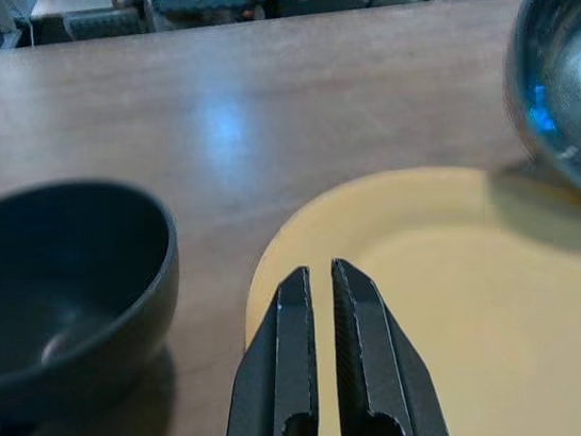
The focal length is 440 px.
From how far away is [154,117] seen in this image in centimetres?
35.5

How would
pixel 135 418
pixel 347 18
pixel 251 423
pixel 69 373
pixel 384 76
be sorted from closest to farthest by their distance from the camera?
pixel 251 423 → pixel 69 373 → pixel 135 418 → pixel 384 76 → pixel 347 18

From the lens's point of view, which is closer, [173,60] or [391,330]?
[391,330]

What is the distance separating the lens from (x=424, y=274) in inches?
8.30

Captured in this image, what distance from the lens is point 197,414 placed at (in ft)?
0.53

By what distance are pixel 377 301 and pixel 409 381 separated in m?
0.02

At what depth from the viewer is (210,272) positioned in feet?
0.70

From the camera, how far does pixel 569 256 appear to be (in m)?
0.22

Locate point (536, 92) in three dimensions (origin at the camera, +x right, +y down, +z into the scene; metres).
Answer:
(0.137, -0.070, 0.242)

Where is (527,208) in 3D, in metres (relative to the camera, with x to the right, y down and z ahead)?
(0.126, -0.005, 0.231)

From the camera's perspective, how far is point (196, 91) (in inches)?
15.60

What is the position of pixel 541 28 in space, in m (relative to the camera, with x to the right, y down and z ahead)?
(0.137, -0.104, 0.237)

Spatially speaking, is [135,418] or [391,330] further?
[135,418]

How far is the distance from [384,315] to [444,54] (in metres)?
0.44

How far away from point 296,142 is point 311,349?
0.836 ft

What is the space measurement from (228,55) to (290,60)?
7.0cm

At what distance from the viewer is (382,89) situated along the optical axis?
389 mm

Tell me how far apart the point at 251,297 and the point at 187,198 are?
0.10 meters

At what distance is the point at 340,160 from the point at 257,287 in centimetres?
13.6

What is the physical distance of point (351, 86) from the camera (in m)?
0.39

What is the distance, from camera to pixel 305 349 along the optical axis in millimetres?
75

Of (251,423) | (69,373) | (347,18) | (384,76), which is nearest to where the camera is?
(251,423)
